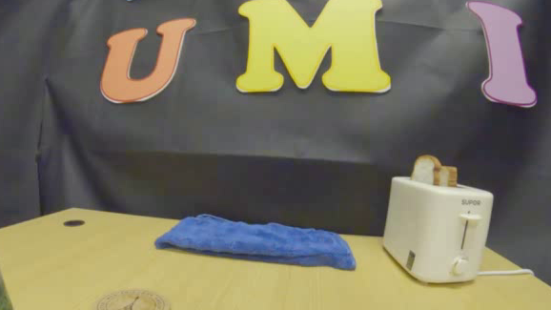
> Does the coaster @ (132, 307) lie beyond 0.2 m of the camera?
yes
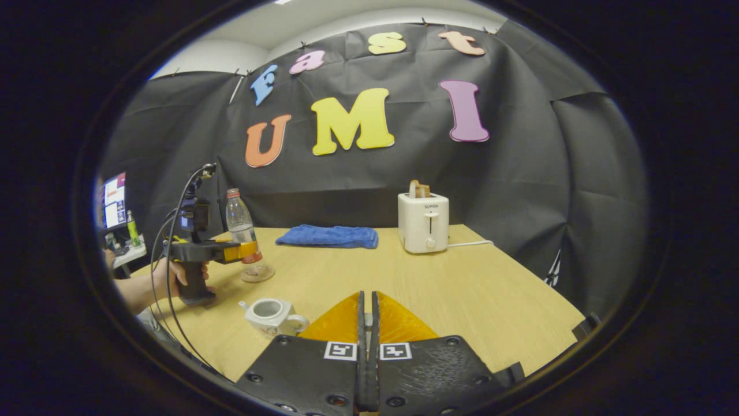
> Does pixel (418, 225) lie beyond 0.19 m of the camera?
yes
